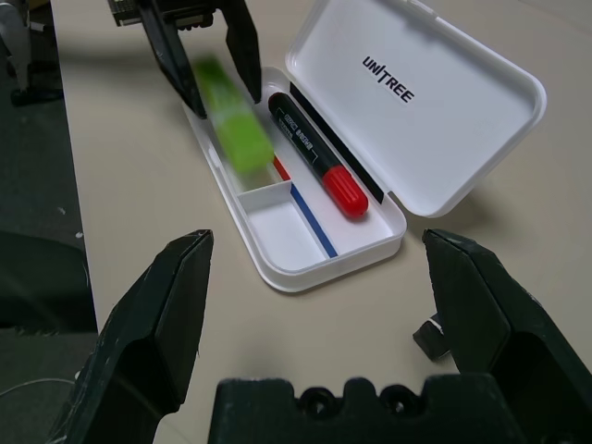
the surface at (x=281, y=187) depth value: 217 millimeters
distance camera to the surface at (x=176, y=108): 283 millimeters
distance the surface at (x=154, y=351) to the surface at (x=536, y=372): 78 millimeters
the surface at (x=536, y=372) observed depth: 72 millimeters
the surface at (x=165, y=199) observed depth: 222 millimeters
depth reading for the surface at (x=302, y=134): 249 millimeters
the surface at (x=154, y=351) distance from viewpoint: 74 millimeters
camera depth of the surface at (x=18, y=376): 921 millimeters
